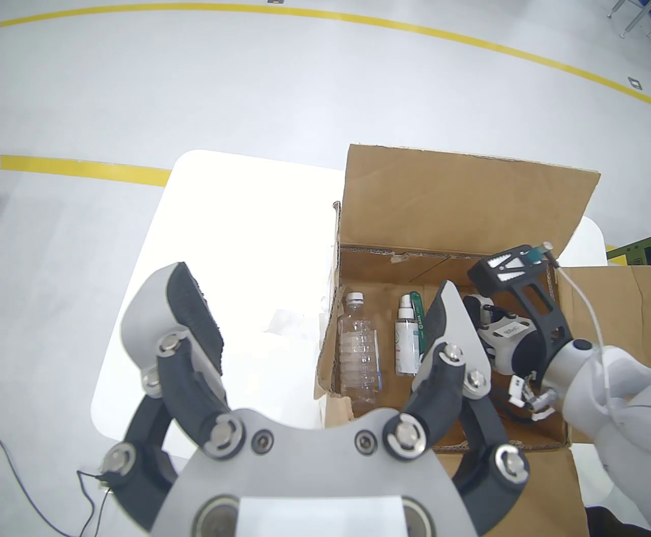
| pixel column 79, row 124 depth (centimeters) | 127.3 |
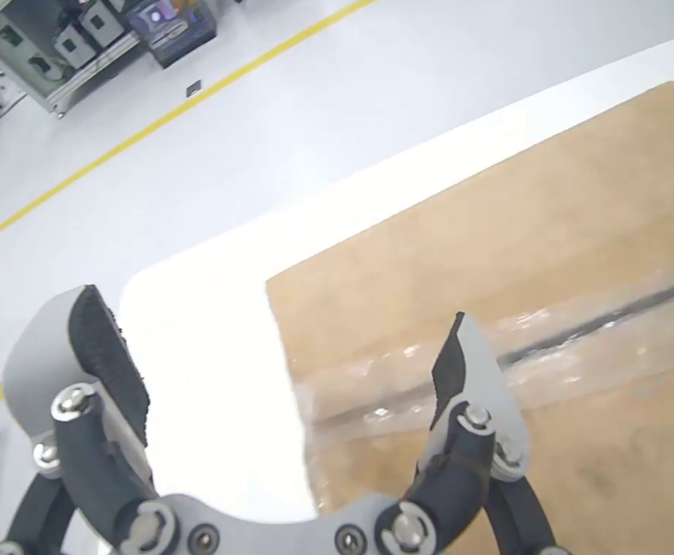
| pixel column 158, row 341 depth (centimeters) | 48.5 |
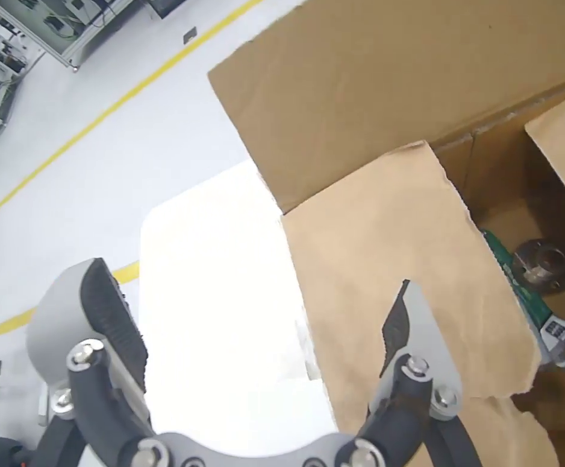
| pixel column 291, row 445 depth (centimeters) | 31.9 |
